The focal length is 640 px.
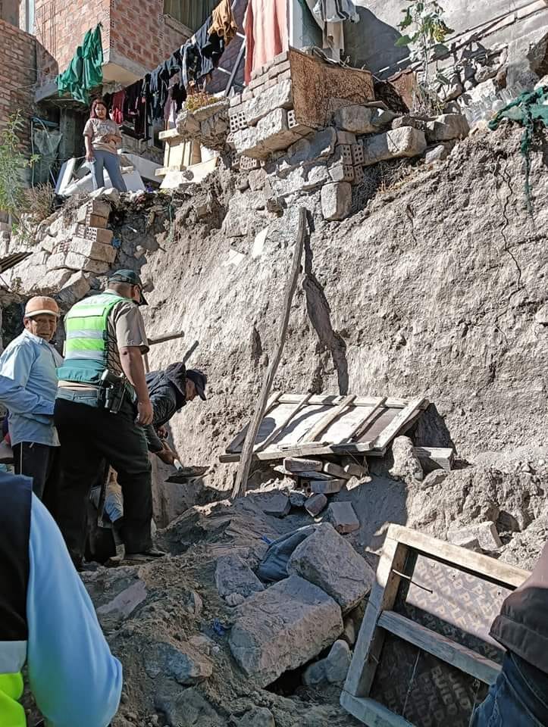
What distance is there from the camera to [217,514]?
4.74 meters

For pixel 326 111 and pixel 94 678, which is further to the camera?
pixel 326 111

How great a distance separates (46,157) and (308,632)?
13615 millimetres

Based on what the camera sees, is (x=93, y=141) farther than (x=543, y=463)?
Yes

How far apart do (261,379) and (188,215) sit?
3.37 m

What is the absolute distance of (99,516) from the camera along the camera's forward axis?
424cm

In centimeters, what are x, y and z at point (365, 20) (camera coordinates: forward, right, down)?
(940, 135, -508)

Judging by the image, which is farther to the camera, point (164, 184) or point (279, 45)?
point (164, 184)

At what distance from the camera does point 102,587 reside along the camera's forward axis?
133 inches

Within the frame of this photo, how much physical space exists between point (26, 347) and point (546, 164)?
4.20m

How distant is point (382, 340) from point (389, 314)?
0.79 ft

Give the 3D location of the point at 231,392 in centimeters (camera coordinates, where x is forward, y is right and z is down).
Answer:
(644, -43, 30)

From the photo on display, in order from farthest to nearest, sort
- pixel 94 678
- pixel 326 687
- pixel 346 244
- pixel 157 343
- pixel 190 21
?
1. pixel 190 21
2. pixel 157 343
3. pixel 346 244
4. pixel 326 687
5. pixel 94 678

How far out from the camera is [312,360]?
6148 millimetres

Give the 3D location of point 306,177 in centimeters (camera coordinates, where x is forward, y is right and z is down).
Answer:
(661, 34, -193)

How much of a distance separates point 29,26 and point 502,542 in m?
16.1

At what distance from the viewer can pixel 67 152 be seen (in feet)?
47.9

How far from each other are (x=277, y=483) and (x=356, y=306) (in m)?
1.85

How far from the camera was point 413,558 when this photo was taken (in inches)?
102

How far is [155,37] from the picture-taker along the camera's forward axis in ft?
46.3

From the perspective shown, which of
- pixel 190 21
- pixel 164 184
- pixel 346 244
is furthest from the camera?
pixel 190 21

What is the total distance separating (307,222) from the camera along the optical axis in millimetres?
6590

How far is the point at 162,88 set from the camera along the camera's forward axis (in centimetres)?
1116
